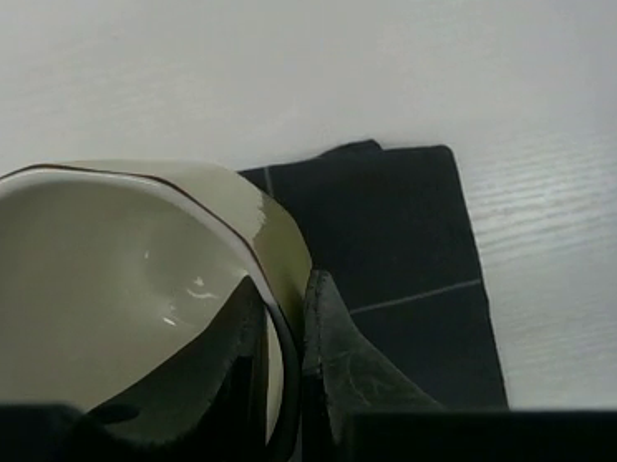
[request] how far away is the spot at [306, 12] from the camera in this shot
Report lengths in inches.
[reply] 10.9
[request] Give me the range from the camera to the spot at [498, 353]. Report lengths in inches.
[reply] 10.4
[request] Depth estimate for the spot at [518, 216], please. Report lengths in inches.
[reply] 10.4
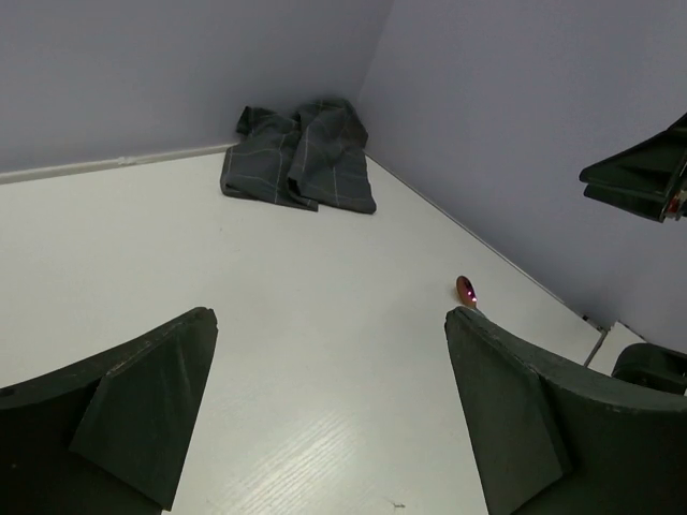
[request] how far away is the spot at [272, 325] from the camera in this shot
Report lengths in inches.
[reply] 20.5
[request] Give me the range from the camera to the spot at [493, 123]. Report lengths in inches.
[reply] 32.1
[request] Depth estimate for the spot at [439, 97], please. Report lengths in inches.
[reply] 34.4
